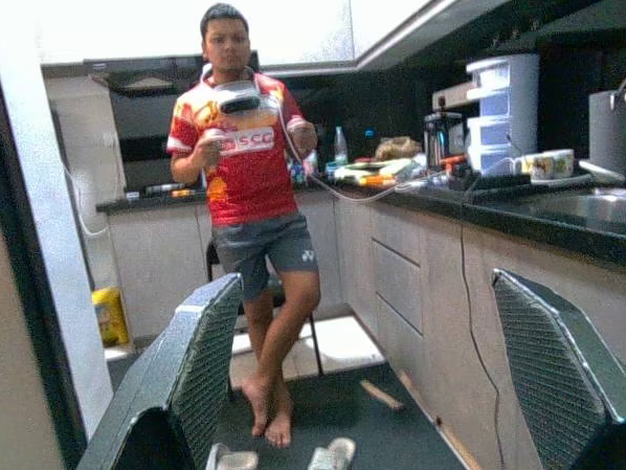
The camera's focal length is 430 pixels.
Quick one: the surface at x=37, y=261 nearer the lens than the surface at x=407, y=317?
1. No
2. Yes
2.
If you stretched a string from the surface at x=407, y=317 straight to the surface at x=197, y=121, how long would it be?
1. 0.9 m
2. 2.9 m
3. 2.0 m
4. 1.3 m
1.
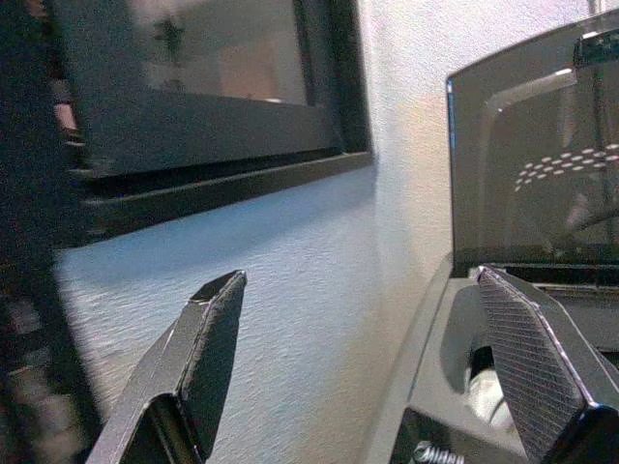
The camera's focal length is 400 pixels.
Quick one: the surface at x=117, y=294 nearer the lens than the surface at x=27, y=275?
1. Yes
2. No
2.
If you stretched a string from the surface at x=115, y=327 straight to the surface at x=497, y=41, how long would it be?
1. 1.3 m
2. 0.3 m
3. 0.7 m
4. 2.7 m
3.
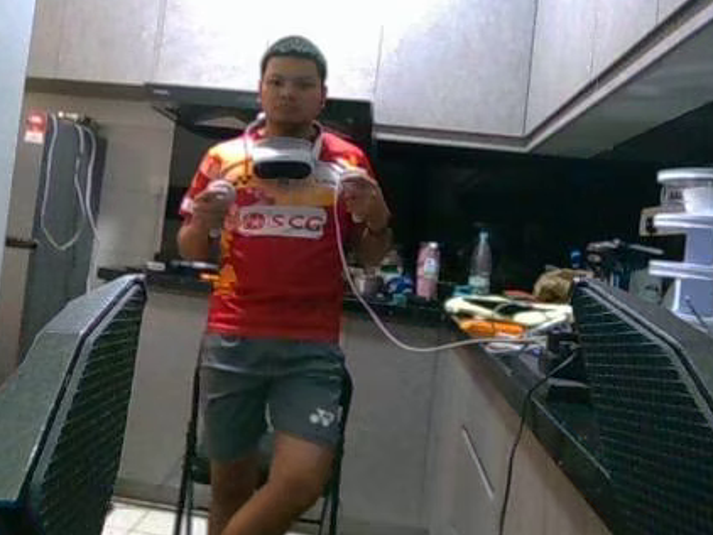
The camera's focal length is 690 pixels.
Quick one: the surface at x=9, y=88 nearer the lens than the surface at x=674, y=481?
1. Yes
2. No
2.
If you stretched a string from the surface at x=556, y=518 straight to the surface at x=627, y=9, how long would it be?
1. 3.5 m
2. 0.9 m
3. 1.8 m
2.
